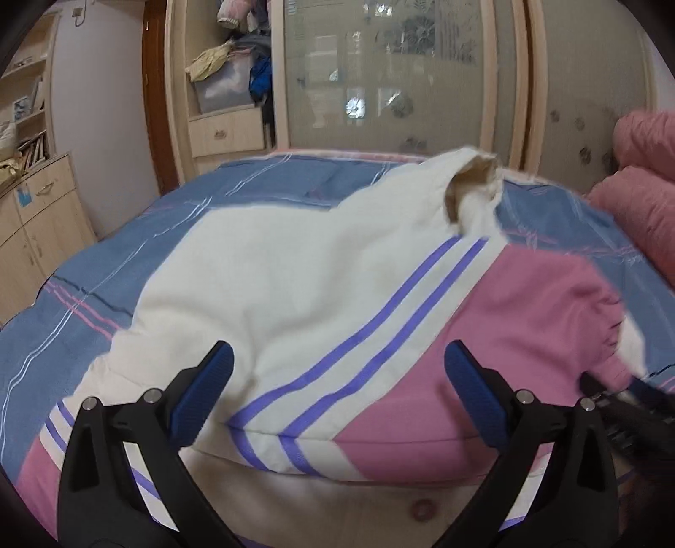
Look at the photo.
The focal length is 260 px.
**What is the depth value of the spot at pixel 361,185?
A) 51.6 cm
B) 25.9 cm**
A) 51.6 cm

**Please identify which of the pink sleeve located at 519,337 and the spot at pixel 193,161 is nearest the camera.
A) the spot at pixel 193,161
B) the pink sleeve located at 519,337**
B) the pink sleeve located at 519,337

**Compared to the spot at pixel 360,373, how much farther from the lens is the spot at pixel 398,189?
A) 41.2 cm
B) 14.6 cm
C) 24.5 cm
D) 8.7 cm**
B) 14.6 cm

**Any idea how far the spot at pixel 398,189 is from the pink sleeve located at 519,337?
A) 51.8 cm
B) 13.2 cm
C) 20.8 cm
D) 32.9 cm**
C) 20.8 cm

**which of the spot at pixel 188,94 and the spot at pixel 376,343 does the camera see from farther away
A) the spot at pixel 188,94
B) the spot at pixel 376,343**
A) the spot at pixel 188,94

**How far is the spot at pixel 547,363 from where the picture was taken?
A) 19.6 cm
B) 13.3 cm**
B) 13.3 cm

